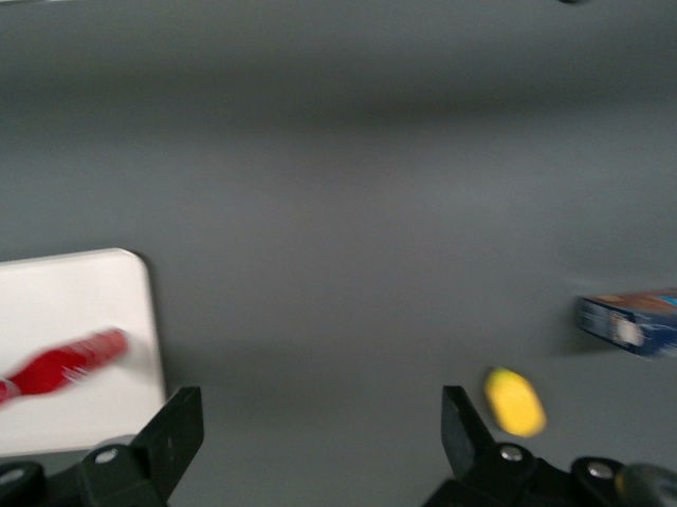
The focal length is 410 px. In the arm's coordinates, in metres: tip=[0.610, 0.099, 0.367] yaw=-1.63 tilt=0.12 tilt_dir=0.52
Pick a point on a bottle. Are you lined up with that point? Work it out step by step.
Bottle: pixel (65, 364)
Going straight down, the gripper lands at: (357, 287)
Gap right in the picture ≈ -0.302 m
Gap up in the picture ≈ -0.063 m
Picture right, in the arm's axes = (cos(yaw), sin(yaw)) = (cos(-1.63), sin(-1.63)) = (-0.059, -0.998)
Picture up, in the arm's axes = (-sin(yaw), cos(yaw)) = (0.998, -0.059)
Move = gap right × picture right + gap up × picture up = -0.302 × (-0.059, -0.998) + (-0.063) × (0.998, -0.059) = (-0.045, 0.305) m
New position = tip + move = (0.610, 0.099) + (-0.045, 0.305) = (0.565, 0.404) m
Distance to move = √((-0.045)² + 0.305²) = 0.308 m
Lined up (within 0.02 m)? 0.308 ≥ 0.02, so no
